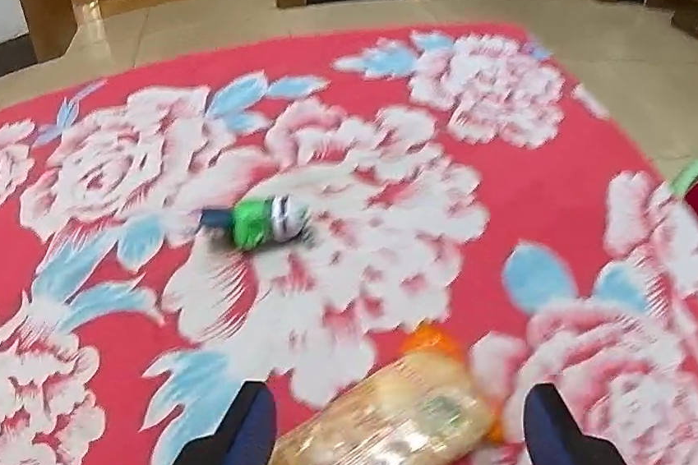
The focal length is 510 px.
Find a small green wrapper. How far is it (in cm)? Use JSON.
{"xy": [261, 222], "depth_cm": 20.3}
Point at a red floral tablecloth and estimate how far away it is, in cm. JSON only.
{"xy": [84, 294], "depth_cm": 19.4}
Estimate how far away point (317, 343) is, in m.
0.19
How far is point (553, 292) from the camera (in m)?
0.22
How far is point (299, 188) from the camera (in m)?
0.24
